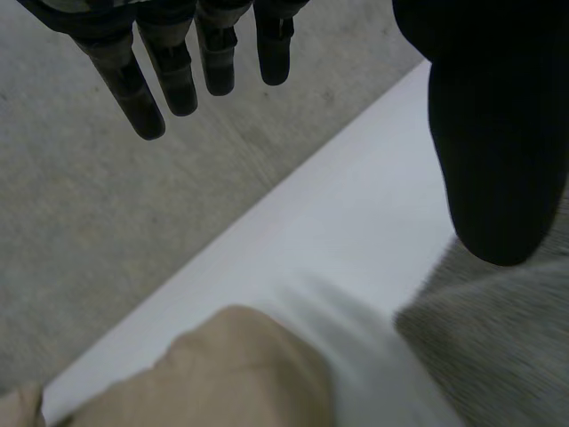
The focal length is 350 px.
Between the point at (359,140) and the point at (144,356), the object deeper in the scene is the point at (359,140).
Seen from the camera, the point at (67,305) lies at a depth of 57.8 cm.
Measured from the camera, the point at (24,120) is 51.9 cm away.
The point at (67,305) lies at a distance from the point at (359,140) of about 57.2 cm.
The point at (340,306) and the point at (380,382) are 8.4 cm apart.
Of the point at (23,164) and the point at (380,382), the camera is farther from the point at (23,164).
